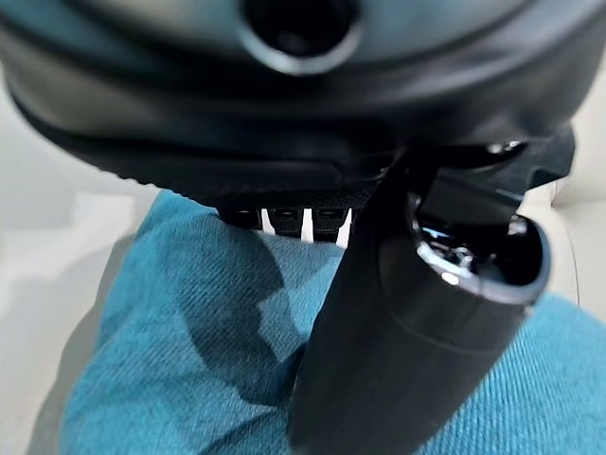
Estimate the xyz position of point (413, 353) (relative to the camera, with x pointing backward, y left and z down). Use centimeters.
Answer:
(-6.1, -2.0, 2.4)

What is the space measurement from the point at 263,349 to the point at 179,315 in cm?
3.0

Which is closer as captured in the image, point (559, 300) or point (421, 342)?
point (421, 342)

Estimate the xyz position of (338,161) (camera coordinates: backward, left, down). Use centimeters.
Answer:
(-6.1, -0.5, -1.6)

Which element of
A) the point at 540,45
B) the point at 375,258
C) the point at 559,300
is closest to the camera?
the point at 540,45

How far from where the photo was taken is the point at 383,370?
0.065 m

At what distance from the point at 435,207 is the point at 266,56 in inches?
1.77

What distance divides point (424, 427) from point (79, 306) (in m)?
0.177

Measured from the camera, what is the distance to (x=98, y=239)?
0.160 meters

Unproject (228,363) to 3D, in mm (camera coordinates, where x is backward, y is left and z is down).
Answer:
(-86, 26, 37)

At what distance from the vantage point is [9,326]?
13.9cm

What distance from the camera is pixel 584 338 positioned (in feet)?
0.430

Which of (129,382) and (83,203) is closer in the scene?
(129,382)

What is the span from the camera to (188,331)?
0.090 meters

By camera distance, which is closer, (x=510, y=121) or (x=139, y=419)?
(x=510, y=121)

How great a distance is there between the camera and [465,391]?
6.5 centimetres

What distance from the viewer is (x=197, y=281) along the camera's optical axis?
0.100 meters

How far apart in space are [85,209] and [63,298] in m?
0.048

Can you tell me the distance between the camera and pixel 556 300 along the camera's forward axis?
15.0cm

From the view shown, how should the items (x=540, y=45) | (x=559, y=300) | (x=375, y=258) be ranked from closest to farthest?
(x=540, y=45)
(x=375, y=258)
(x=559, y=300)

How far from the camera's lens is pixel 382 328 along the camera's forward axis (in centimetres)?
6.3

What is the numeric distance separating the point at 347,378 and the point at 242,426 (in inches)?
1.32

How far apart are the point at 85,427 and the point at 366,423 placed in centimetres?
7.7
